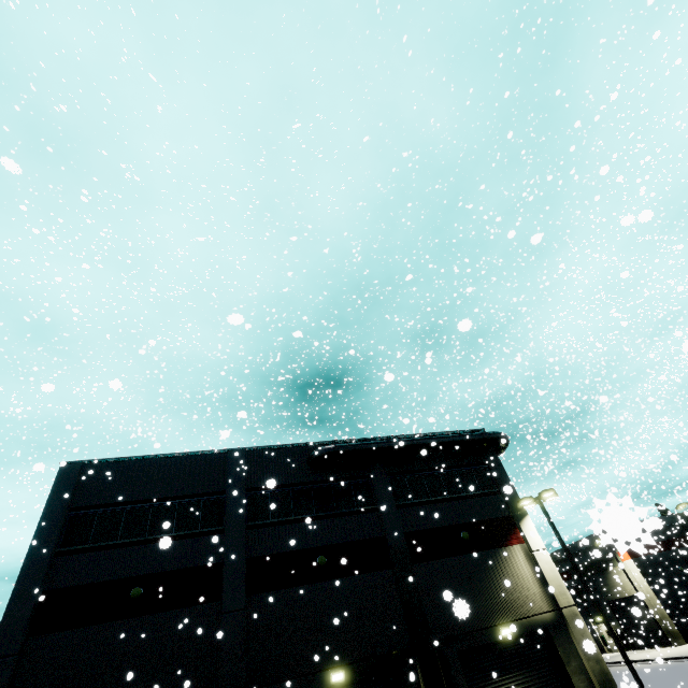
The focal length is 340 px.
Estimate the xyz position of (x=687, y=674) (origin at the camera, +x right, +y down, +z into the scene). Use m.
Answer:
(24.93, 23.99, 24.97)

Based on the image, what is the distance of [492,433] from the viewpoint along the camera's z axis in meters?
22.5

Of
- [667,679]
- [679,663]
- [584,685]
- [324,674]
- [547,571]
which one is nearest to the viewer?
[324,674]

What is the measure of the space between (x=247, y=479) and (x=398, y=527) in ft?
27.8

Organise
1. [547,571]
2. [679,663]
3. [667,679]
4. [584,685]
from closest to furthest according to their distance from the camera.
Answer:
[584,685]
[547,571]
[667,679]
[679,663]

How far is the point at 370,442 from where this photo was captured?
20391 mm

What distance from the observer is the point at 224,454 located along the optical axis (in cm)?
1947

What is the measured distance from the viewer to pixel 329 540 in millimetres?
17422

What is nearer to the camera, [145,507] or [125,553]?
[125,553]

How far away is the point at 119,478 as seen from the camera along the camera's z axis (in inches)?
691

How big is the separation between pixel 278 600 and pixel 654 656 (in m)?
40.8

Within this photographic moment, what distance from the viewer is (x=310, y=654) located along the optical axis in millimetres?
14297

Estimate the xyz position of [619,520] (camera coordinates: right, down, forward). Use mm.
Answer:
(802, 515, 1001)

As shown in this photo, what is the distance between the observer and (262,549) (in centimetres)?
1658

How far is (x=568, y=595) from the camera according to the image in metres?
17.6

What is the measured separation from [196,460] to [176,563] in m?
4.91

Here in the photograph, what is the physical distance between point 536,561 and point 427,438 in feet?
27.3

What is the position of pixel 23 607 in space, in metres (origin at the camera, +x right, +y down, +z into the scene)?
(-12.57, 10.34, 13.48)

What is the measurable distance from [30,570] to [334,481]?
1368 cm

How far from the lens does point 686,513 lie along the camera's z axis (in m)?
15.0

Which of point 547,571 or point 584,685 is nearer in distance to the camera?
point 584,685

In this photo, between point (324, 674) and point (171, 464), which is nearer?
point (324, 674)

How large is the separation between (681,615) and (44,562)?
2212 inches
